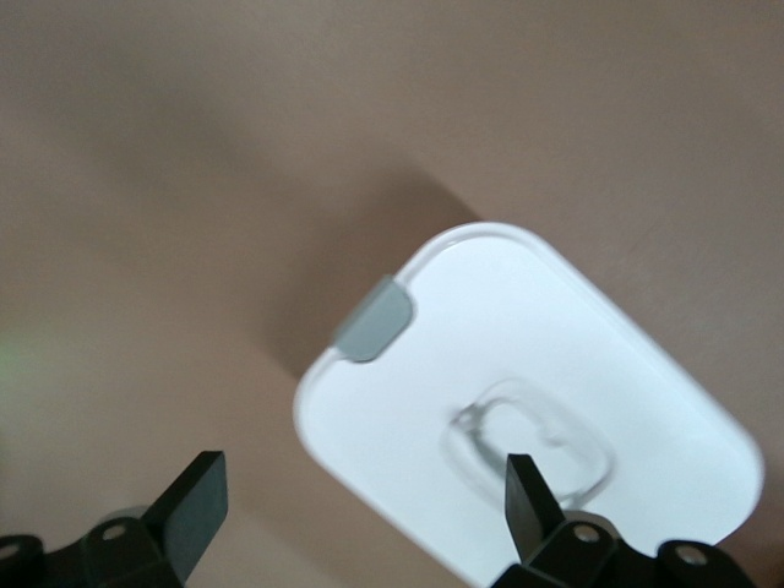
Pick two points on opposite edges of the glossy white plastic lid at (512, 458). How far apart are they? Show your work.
Real span ≈ 24.1 cm
Edges: (428, 550), (636, 326)
Apparent span = √((636 − 428)² + (550 − 326)²) = 306 px
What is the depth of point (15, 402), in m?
0.550
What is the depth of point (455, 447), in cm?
36.0
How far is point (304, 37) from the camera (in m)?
0.429
